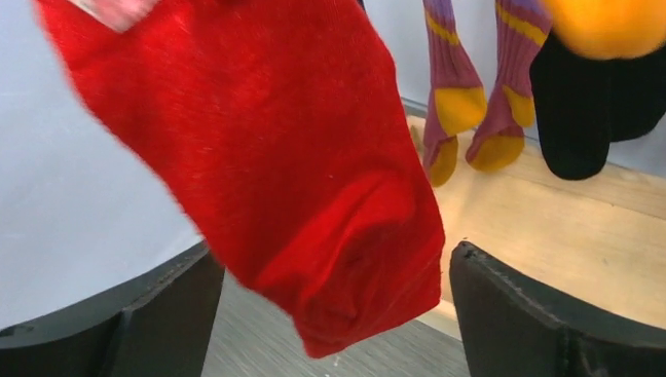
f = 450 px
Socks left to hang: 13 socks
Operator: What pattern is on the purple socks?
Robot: Ribbed, with a yellow stripe
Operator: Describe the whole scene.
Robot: A piece of bright red fabric hangs close to the camera, with the dark fingers of a gripper on either side. Behind it, purple and yellow socks and some black ones hang in front of a pale surface. Below them are a light wooden surface and a grey floor.
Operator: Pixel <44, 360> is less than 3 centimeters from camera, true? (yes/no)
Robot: No
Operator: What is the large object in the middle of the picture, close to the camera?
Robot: A piece of red fabric
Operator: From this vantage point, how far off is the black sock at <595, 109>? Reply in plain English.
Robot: The distance between the lens and the black sock at <595, 109> is 45.2 centimeters.
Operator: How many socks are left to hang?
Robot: There are 13 socks left to hang.
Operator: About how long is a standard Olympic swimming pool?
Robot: 50 metres
